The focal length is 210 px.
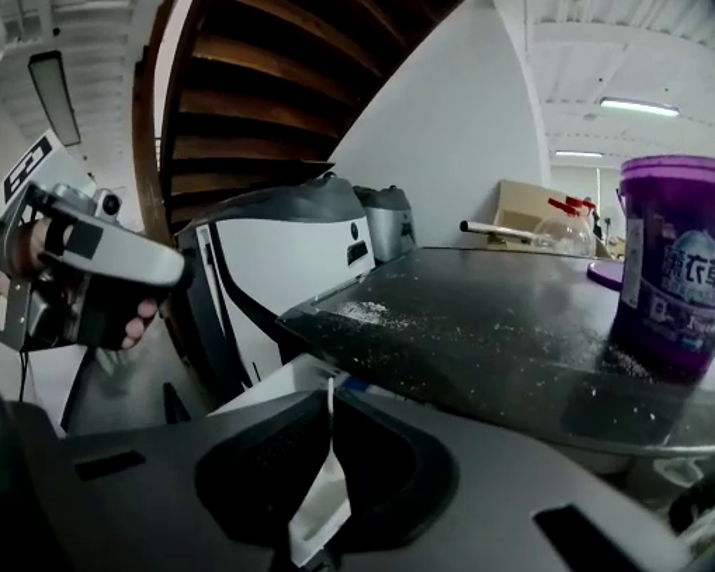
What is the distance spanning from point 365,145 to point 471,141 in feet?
2.503

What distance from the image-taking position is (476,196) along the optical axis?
1273mm

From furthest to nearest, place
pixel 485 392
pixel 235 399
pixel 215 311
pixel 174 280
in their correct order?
pixel 215 311 → pixel 235 399 → pixel 485 392 → pixel 174 280

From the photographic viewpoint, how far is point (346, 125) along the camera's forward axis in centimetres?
145.2

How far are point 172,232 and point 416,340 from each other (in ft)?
5.966

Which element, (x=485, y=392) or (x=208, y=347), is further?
(x=208, y=347)

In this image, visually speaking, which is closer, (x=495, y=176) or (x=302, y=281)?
(x=302, y=281)

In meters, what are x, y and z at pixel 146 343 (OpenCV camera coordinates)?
(-1.758, 0.494, 1.262)

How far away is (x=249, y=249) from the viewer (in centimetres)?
48.1

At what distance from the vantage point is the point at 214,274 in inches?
21.38

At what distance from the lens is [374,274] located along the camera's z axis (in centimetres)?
41.1

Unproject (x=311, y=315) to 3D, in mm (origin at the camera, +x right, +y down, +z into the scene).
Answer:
(-58, 38, 264)

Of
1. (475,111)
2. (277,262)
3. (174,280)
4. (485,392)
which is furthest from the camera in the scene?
(475,111)

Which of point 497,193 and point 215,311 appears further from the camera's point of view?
point 497,193

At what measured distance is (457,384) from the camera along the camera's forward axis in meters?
0.138

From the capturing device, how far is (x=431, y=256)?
20.38 inches

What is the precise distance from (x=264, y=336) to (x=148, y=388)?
5.978ft

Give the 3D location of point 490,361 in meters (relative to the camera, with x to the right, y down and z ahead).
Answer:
(0.109, 0.060, 0.155)

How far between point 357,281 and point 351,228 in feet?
0.982

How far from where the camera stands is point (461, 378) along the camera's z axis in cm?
14.3

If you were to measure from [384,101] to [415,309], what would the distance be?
1.697m

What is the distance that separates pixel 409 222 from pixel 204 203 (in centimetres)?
150.9

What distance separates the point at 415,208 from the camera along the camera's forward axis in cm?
152.7
